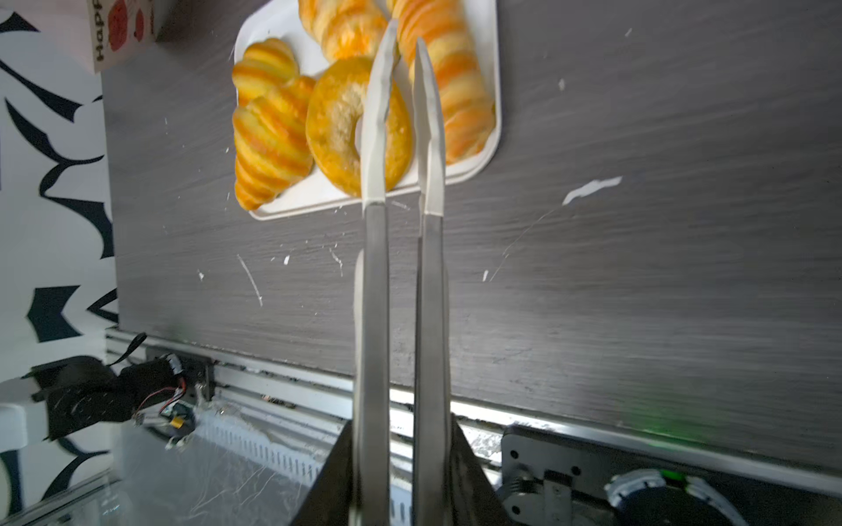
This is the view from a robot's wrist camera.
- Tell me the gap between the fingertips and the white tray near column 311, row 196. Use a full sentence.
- The Euclidean distance from the gripper fingertips to the white tray near column 311, row 196 is 27 centimeters.
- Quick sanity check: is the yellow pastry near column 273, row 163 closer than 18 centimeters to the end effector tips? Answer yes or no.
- No.
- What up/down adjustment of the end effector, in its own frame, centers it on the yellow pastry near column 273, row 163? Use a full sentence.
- The up/down offset of the yellow pastry near column 273, row 163 from the tool axis, in the gripper's own frame, is 4 centimeters up.
